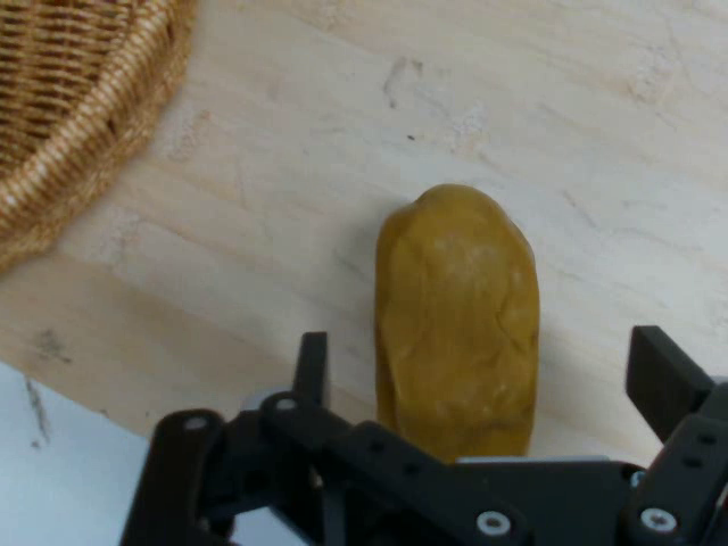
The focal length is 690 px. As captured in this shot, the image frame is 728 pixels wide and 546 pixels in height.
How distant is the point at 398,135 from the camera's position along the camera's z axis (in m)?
0.255

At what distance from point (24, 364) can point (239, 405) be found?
76 mm

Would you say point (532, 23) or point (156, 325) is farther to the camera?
point (532, 23)

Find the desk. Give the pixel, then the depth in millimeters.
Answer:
(56, 478), 249 millimeters

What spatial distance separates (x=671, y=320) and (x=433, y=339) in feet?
0.324

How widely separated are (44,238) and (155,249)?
36 mm

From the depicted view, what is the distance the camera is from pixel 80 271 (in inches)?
9.72

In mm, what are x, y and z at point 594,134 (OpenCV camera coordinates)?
(84, -50, 252)

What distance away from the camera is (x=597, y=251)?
0.242m

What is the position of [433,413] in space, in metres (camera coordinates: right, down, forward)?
(0.018, 0.038, 0.184)

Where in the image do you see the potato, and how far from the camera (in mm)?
[458, 317], 187 mm

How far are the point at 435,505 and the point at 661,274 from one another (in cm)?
17.2

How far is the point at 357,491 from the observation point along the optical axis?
115 mm

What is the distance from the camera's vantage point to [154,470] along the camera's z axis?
0.114 meters

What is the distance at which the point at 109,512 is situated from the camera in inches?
9.66

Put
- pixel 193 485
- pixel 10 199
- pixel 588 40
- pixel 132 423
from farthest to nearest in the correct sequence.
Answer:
pixel 588 40, pixel 132 423, pixel 10 199, pixel 193 485

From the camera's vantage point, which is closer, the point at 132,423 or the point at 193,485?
the point at 193,485

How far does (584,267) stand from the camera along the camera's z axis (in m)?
0.241

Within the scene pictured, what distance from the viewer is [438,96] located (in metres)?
0.258
